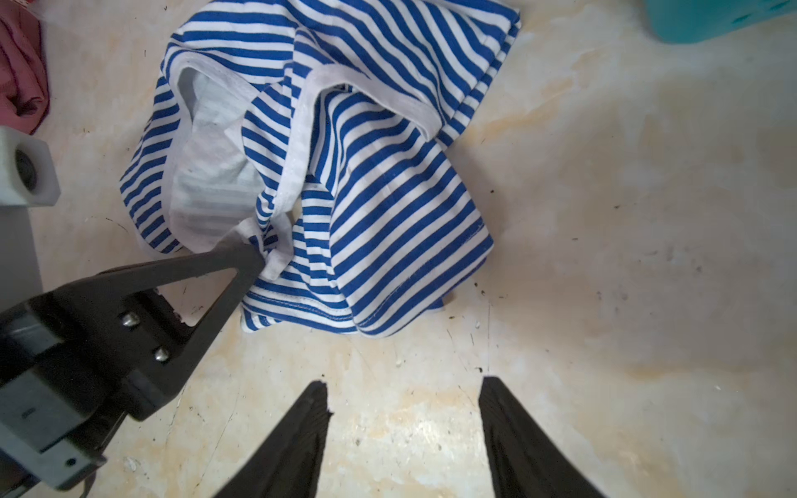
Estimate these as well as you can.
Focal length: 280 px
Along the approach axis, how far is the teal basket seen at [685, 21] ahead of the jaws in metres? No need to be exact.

0.09 m

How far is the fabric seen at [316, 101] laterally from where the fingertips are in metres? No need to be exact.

0.04 m to the left

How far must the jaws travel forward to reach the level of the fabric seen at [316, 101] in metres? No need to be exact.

0.10 m

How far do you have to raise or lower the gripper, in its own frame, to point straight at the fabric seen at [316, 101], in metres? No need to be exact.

0.09 m up

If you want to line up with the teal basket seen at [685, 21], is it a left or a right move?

right

